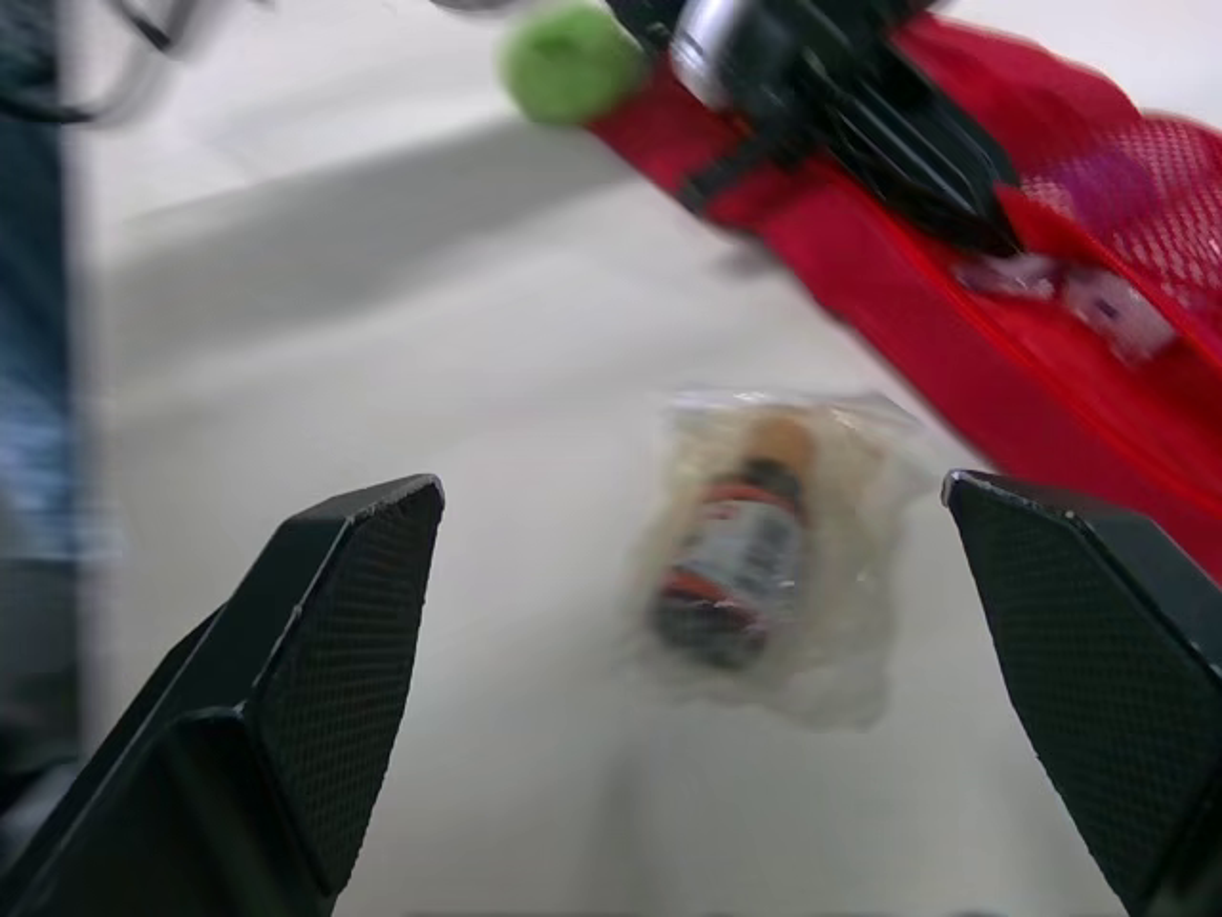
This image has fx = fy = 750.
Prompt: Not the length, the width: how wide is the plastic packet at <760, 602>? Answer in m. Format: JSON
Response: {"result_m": 0.054}

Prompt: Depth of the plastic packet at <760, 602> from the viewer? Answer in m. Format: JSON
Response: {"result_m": 0.165}

